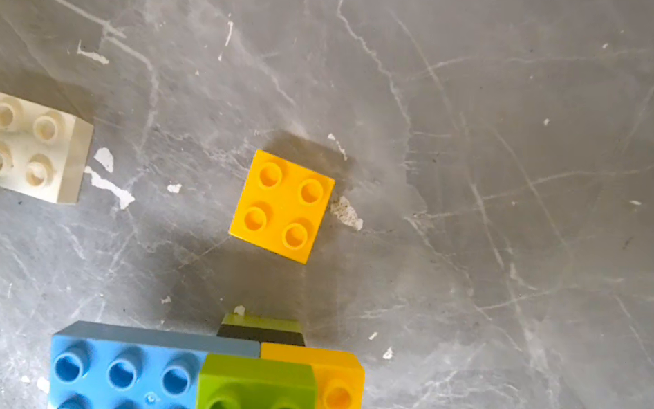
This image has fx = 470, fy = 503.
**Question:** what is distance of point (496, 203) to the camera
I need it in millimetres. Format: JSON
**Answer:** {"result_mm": 208}

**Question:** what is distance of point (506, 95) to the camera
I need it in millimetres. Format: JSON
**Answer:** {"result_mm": 209}

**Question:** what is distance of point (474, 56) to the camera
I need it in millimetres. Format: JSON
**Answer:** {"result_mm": 208}

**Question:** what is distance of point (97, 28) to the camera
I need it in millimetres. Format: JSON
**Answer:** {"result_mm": 185}

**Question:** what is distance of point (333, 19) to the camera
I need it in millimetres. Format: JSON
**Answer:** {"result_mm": 200}

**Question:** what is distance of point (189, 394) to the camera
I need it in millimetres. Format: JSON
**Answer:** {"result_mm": 130}

